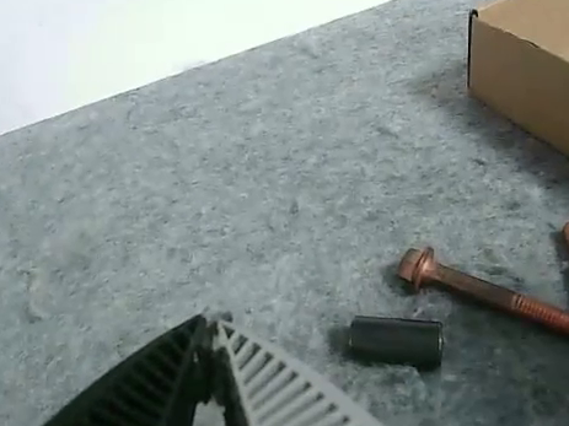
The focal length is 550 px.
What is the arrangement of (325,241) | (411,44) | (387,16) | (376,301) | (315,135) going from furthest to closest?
(387,16) > (411,44) > (315,135) > (325,241) > (376,301)

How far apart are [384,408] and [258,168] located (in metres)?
0.167

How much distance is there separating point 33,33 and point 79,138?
80 millimetres

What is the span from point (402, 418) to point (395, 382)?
0.047ft

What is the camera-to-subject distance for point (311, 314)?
24.0 cm

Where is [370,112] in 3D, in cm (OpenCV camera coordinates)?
(5.2, -6.1, 34.7)

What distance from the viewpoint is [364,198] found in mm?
290

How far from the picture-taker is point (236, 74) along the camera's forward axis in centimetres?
41.9

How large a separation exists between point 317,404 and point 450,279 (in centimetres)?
14.8

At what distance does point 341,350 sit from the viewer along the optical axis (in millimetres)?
224

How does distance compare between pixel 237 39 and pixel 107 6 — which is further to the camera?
pixel 237 39

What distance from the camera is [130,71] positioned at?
0.431 metres

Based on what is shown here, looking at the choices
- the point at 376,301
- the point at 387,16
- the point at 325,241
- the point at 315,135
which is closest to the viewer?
the point at 376,301

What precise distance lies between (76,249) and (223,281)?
97 mm

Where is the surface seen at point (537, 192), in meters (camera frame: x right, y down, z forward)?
(0.117, -0.009, 0.269)

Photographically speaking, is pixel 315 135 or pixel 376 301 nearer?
pixel 376 301

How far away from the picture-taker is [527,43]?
0.277 m

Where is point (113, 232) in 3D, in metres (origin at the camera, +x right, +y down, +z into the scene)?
(-0.097, 0.011, 0.309)

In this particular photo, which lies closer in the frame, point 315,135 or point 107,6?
point 315,135

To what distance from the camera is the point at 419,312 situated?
23.1 cm

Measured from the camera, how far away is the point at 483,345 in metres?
0.215

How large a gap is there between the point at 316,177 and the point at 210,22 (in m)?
0.185

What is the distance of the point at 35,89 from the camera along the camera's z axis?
418 millimetres
